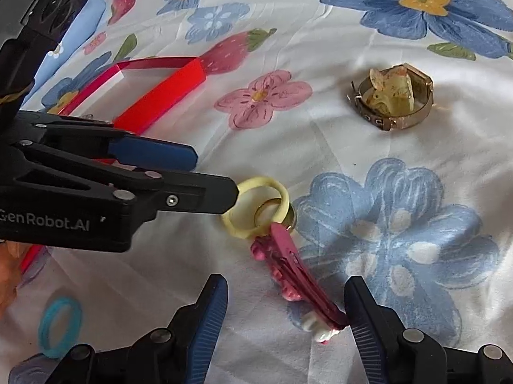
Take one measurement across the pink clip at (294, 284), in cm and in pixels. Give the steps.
Real size ≈ 1.4 cm
Endpoints: (282, 294), (310, 274)
Apparent size = √((310 - 282)² + (294 - 274)²) = 34 px
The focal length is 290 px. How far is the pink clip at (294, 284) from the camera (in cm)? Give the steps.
Depth = focal length · real size / apparent size = 290 · 1.4 / 34 = 11.9 cm
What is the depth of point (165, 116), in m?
0.238
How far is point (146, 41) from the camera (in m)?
0.388
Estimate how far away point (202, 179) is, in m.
0.112
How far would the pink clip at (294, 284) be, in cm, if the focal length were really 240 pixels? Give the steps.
Depth = focal length · real size / apparent size = 240 · 1.4 / 34 = 9.9 cm
